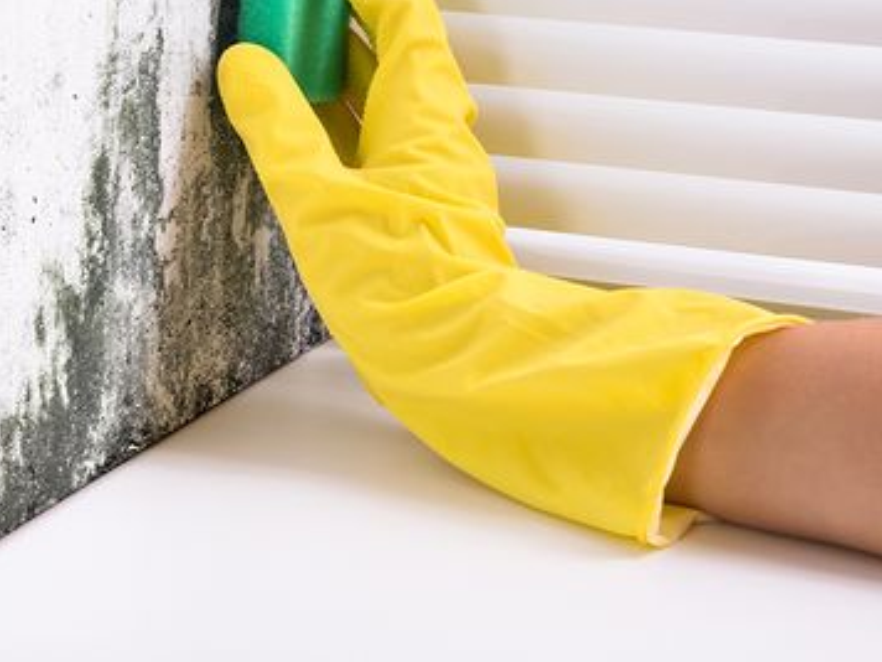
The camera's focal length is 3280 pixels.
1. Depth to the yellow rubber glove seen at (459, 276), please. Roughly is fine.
Approximately 119 cm
